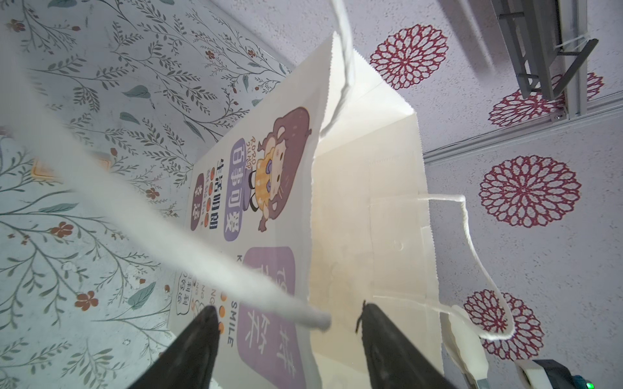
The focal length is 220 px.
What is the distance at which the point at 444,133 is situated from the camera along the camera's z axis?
756 mm

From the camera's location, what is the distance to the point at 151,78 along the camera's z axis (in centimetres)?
31.8

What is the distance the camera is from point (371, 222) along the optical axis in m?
0.20

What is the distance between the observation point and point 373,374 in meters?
0.08

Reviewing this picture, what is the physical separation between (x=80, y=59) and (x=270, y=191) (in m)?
0.32

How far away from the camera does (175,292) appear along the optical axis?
0.28 meters

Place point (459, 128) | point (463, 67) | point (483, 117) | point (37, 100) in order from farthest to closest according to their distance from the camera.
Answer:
point (459, 128)
point (483, 117)
point (463, 67)
point (37, 100)

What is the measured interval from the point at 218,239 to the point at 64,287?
185 mm

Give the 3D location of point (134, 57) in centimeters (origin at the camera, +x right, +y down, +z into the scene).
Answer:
(-22.6, -18.0, 31.0)

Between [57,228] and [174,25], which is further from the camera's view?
[174,25]

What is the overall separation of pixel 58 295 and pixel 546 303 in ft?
3.30

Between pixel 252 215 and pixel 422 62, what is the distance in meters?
0.58

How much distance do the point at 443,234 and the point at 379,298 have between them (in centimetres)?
79.1

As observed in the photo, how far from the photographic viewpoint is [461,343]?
0.31 metres

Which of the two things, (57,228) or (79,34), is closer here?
(57,228)

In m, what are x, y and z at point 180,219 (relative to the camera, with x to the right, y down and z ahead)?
(-0.160, 0.035, 0.309)

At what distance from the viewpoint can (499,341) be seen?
25.03 inches

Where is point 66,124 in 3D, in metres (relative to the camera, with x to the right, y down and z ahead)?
(-0.264, -0.074, 0.253)

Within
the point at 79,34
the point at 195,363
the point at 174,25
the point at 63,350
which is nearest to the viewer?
the point at 195,363

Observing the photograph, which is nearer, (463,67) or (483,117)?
(463,67)

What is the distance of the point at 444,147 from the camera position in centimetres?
82.8

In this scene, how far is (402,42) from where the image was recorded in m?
0.48

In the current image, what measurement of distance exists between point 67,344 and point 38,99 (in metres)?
0.25
